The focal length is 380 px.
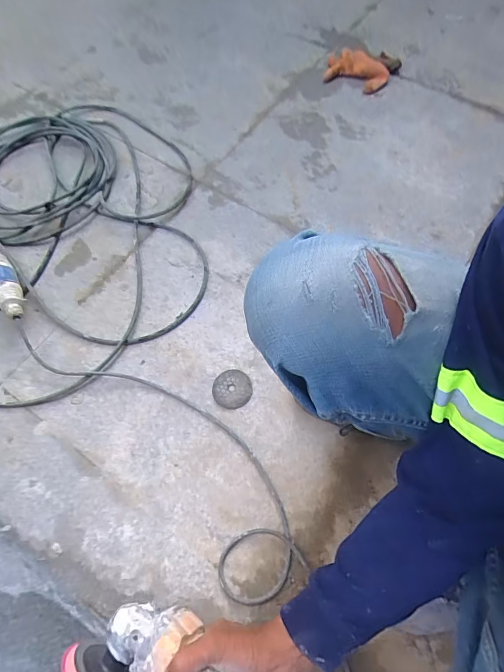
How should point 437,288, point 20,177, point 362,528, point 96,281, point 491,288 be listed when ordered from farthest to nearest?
1. point 20,177
2. point 96,281
3. point 362,528
4. point 437,288
5. point 491,288

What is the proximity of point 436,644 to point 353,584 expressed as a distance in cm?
28.1

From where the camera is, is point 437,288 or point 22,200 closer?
point 437,288

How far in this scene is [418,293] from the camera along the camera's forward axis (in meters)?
0.27

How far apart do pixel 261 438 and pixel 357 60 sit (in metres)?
1.04

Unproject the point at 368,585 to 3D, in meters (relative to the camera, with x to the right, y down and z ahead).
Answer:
(0.115, 0.245, 0.370)

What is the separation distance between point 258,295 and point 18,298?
24.44 inches

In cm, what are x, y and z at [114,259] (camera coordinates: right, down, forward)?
(-28.8, -16.1, 79.2)

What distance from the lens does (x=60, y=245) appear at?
79.6cm

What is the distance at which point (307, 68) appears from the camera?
102.5cm

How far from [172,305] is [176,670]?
55.1 centimetres

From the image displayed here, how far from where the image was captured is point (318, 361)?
10.17 inches

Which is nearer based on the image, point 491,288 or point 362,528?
point 491,288

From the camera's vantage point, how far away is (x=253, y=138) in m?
0.92

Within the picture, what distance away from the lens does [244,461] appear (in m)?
0.63

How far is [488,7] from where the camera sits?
3.655ft

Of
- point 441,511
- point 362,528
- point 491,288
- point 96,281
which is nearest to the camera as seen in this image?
point 491,288

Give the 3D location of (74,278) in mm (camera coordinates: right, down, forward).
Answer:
(-364, -118, 771)

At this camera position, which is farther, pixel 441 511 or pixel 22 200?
pixel 22 200

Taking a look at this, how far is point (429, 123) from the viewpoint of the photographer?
92.4 centimetres

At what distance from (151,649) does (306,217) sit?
776mm

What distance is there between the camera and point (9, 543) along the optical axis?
1.835 ft

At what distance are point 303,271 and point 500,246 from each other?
121mm
